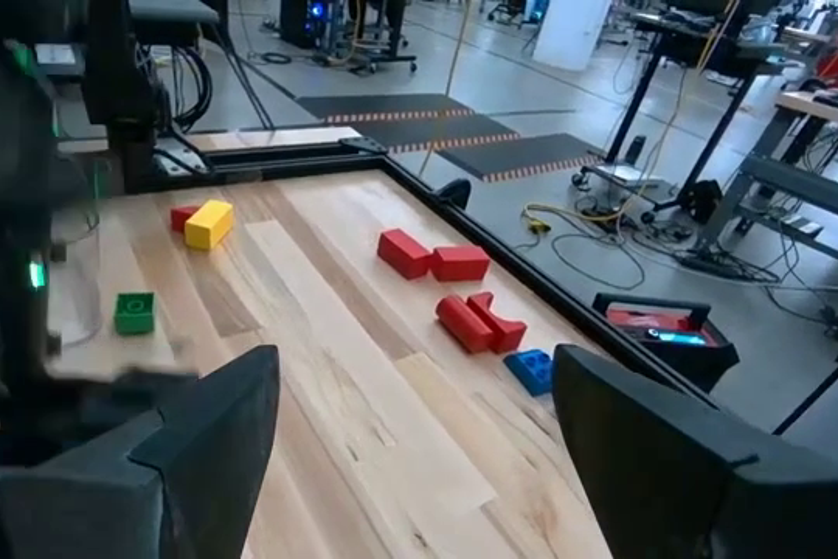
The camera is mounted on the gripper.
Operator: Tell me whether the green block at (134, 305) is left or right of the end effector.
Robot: left
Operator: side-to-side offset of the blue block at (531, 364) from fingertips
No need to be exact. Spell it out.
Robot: one hundred forty-one millimetres right
